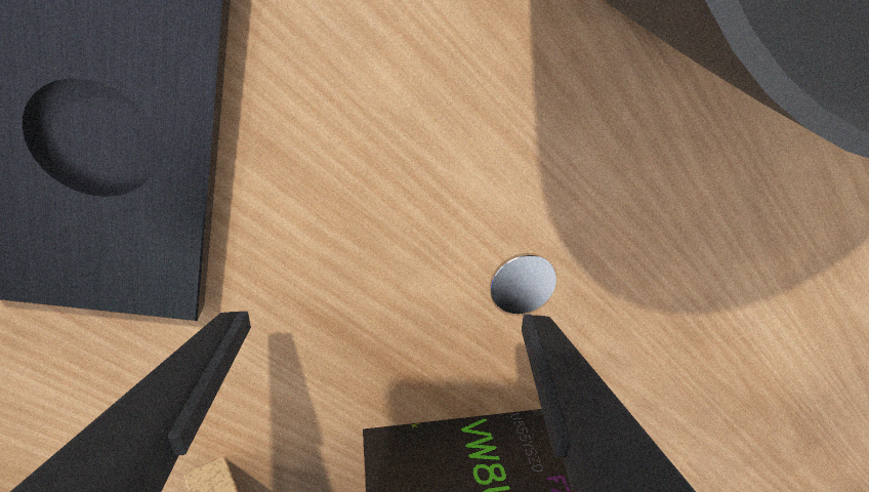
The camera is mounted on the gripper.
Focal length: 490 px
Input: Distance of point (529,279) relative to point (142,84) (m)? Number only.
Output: 0.117
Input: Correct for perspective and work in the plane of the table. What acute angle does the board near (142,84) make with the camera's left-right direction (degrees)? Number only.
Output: 75
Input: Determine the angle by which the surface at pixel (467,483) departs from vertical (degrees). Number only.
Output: 0
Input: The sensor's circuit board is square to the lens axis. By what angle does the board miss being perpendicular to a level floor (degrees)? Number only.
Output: 61
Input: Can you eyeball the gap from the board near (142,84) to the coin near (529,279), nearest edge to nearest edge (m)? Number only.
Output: 0.084
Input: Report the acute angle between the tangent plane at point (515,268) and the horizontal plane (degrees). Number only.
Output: 0
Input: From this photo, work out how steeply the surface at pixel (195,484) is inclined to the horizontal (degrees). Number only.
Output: 90
